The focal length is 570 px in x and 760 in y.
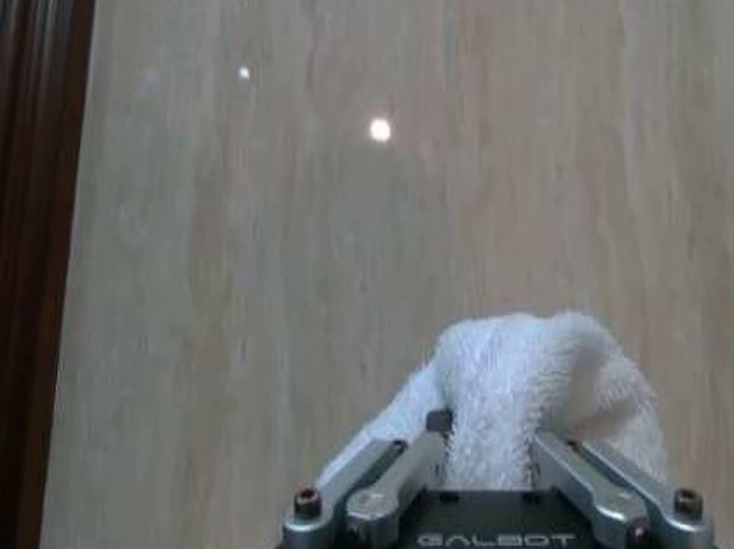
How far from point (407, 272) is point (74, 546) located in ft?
0.74

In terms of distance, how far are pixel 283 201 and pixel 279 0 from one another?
0.353 ft

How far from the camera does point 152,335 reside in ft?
1.21

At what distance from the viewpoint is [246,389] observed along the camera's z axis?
35.5 cm

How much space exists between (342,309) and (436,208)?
0.07 metres

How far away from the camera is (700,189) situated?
334 mm

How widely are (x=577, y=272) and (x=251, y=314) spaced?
0.664 ft

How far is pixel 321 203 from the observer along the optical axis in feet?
1.21

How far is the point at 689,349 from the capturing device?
32.1 centimetres

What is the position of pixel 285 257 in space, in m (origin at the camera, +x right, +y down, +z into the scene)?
(-0.049, -0.009, 0.365)

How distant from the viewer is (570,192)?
1.135 ft

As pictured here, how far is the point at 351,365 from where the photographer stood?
34.9cm

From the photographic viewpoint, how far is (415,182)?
14.23 inches

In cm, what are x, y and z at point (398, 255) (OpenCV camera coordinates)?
(2.1, -0.9, 35.5)

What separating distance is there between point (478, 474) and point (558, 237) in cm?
19.4

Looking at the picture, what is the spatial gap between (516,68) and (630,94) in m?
0.08

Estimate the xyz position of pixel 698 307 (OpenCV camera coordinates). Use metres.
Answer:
(0.204, 0.016, 0.324)

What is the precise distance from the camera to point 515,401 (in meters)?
0.18
